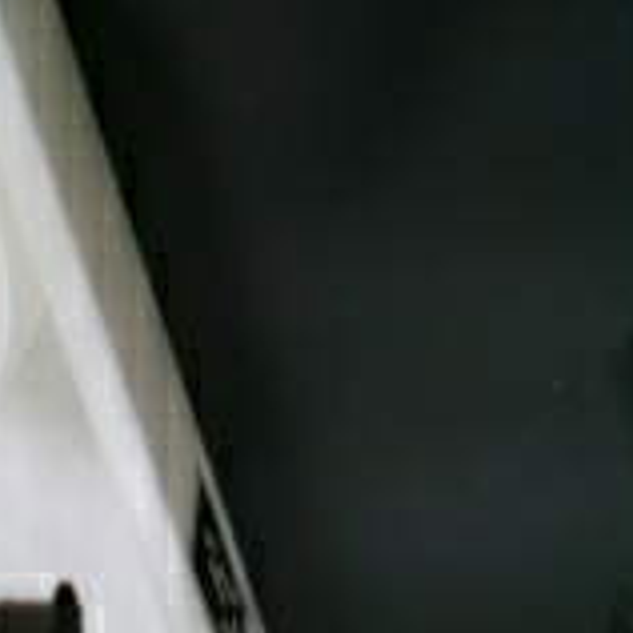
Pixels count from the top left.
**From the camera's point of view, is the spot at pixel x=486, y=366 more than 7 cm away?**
yes

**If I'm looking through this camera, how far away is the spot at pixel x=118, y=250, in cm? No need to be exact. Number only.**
12

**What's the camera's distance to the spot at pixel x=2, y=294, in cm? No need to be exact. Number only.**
10

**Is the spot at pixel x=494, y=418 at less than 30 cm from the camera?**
yes

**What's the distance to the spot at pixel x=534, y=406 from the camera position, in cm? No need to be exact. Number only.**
14

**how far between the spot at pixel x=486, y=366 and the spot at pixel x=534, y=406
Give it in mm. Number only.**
13

